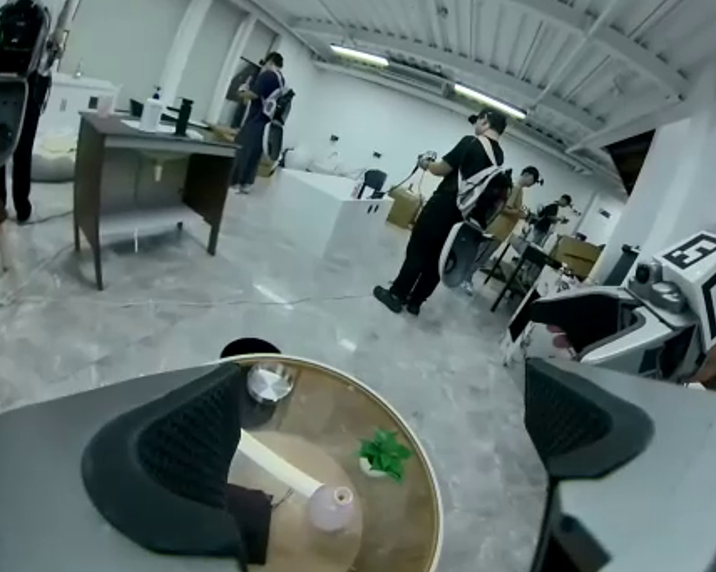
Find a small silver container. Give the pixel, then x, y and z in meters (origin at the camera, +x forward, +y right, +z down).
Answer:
(266, 382), at (0.552, -0.202, 0.216)

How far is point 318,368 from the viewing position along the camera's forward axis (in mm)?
674

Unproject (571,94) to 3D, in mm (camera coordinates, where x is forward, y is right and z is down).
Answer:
(1999, 2749, -2410)

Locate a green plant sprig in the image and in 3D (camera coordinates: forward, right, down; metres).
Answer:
[387,450], at (0.452, 0.049, 0.317)

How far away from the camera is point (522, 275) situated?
2.876 metres

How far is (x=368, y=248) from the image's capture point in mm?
2934

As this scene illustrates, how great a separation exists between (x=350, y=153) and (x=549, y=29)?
4.184m

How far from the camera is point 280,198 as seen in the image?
2.249 meters

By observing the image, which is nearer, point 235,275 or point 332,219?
point 235,275

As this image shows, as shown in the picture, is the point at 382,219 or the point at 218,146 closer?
the point at 218,146

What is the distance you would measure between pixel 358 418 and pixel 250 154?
3.097 meters

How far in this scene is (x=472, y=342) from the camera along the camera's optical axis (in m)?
1.932

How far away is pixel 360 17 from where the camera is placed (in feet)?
8.264

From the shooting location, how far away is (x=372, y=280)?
2260mm

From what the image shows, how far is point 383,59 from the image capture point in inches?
127.50

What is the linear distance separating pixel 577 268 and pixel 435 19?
3.528 m

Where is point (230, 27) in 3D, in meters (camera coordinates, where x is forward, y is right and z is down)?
(2.801, -2.401, -4.267)

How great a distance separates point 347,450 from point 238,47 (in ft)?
18.468

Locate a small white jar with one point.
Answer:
(335, 509)
